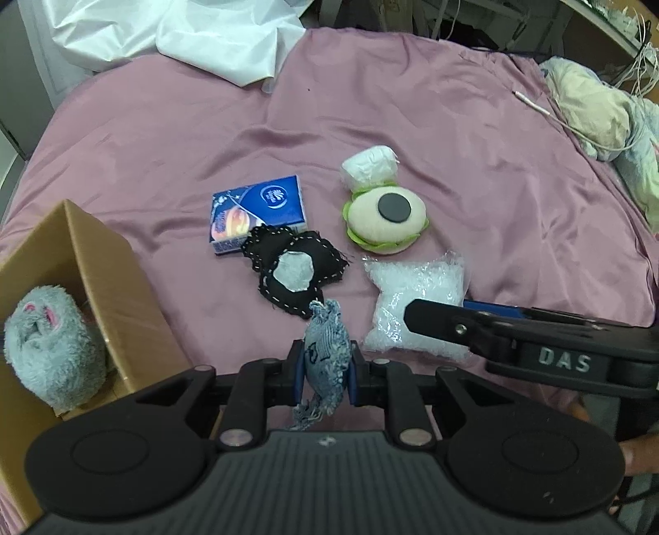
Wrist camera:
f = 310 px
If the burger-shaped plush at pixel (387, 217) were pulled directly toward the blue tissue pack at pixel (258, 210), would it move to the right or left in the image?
left
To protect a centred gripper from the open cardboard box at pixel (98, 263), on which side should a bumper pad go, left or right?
left
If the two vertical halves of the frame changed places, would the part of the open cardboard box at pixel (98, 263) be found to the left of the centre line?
no
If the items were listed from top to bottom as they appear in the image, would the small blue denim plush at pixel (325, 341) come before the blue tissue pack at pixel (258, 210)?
no
